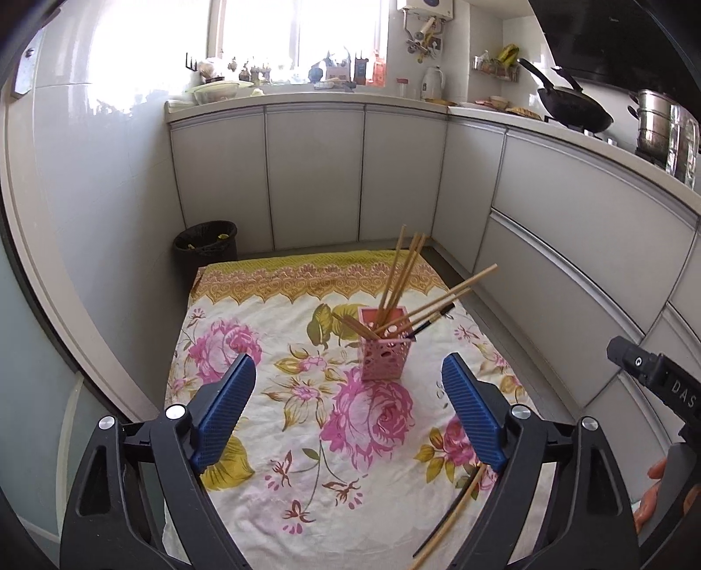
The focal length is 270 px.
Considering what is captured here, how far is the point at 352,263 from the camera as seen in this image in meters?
0.70

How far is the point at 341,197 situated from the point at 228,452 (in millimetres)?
1069

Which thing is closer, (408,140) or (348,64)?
(408,140)

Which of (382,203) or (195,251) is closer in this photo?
(195,251)

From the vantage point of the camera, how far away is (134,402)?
1.109 ft

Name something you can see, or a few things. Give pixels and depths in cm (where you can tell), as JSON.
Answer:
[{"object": "floral cloth", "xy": [307, 421], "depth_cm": 36.5}, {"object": "black waste bin", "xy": [205, 245]}, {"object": "wok", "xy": [574, 105]}, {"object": "pink perforated holder", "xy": [386, 346], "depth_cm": 38.2}]

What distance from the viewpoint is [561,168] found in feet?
1.81

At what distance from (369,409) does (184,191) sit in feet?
3.56

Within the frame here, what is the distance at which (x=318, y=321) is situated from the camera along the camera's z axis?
0.54 m

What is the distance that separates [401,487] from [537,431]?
312 millimetres

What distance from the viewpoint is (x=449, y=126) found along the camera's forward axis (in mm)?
1030

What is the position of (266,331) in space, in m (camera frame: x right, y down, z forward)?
(-0.163, 0.086, 0.502)

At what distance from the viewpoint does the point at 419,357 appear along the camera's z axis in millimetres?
472

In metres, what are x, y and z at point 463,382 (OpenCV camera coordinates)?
(0.044, 0.038, 0.095)

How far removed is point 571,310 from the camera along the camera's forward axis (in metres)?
0.61

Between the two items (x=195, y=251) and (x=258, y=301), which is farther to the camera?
(x=195, y=251)

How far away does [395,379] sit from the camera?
0.43 m

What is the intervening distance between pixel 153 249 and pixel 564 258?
1294mm
